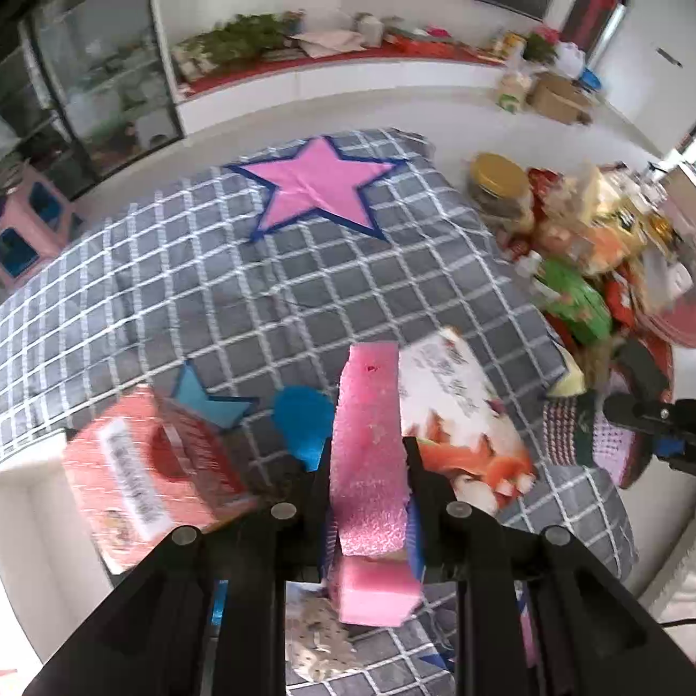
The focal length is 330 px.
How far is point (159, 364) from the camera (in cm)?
28.5
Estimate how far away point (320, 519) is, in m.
0.08
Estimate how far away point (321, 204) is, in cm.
36.6
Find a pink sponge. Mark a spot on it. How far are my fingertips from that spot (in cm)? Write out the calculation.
Where the fingertips would meet: pixel (368, 450), depth: about 13.1 cm
Pink sponge: pixel (369, 489), depth: about 8.3 cm
Forward = object depth - fingertip depth = 8.3 - 13.1 = -4.8 cm
Right of the fingertips: about 0.0 cm
Down from the fingertips: about -0.2 cm
Straight-line distance = sqrt(forward^2 + right^2 + down^2) = sqrt((-4.8)^2 + 0.0^2 + (-0.2)^2) = 4.8 cm
